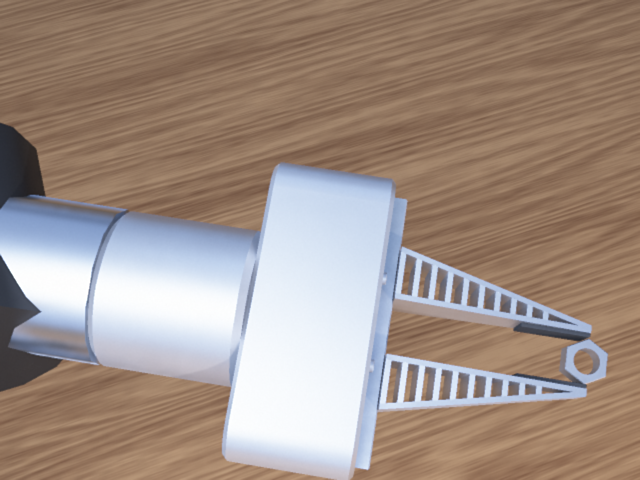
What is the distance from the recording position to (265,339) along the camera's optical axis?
291 mm

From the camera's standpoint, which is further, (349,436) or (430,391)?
(430,391)

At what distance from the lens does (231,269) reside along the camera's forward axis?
293 millimetres

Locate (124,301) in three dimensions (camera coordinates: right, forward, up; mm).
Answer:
(-73, 290, -23)

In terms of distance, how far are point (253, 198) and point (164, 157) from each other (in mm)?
97

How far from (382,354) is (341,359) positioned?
26mm

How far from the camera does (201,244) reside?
30.0 cm

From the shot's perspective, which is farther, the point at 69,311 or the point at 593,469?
the point at 593,469

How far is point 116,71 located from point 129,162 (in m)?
0.114

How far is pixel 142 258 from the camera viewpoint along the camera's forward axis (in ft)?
0.965

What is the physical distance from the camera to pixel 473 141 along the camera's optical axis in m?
0.751

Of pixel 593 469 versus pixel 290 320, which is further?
pixel 593 469

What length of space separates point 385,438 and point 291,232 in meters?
0.357

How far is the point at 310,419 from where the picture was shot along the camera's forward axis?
0.930ft

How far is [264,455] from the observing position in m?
0.285

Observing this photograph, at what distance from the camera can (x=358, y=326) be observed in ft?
0.957

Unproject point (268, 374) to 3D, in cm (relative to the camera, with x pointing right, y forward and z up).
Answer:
(-1.9, 28.8, -5.0)
